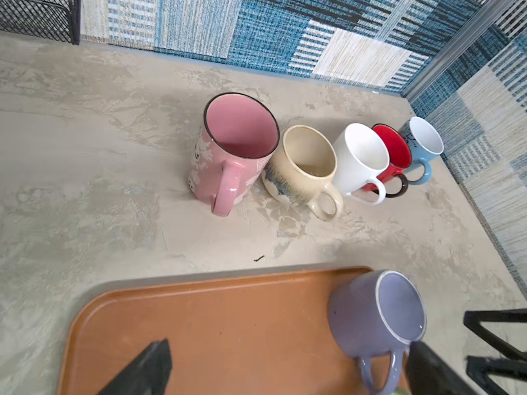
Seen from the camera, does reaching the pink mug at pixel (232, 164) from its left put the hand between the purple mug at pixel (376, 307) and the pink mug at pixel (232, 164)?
no

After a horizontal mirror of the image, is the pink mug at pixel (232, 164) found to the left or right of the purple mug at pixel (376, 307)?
right

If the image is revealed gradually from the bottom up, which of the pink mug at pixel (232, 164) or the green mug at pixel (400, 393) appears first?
the green mug

